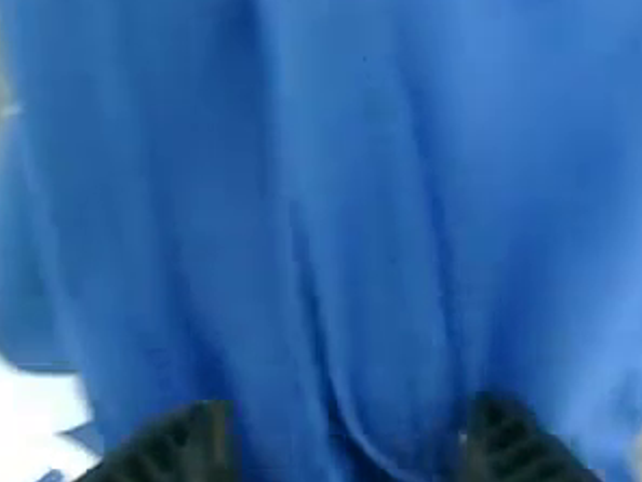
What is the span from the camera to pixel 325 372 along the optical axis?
12.6cm

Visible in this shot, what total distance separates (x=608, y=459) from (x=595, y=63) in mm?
55

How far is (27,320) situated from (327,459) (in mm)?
44

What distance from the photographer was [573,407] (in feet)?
0.413

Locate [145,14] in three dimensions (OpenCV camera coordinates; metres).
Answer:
(-0.022, -0.028, 0.121)

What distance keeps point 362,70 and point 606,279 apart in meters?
0.039

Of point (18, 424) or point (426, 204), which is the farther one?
point (18, 424)

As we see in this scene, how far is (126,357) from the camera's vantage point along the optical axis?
0.414ft

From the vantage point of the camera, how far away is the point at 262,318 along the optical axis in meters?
0.125

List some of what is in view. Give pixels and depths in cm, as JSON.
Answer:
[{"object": "blue printed cotton shirt", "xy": [576, 68], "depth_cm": 11.7}, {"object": "spread shirt", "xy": [470, 135], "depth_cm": 12.0}]

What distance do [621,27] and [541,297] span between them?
33mm

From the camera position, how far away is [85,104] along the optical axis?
0.122 metres

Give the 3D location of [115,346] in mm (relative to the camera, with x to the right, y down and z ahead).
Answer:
(-27, 14, 126)

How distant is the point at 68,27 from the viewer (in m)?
0.120

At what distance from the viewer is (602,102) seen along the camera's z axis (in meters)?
0.117

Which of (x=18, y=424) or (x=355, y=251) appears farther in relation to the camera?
(x=18, y=424)

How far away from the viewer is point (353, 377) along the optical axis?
0.406 ft
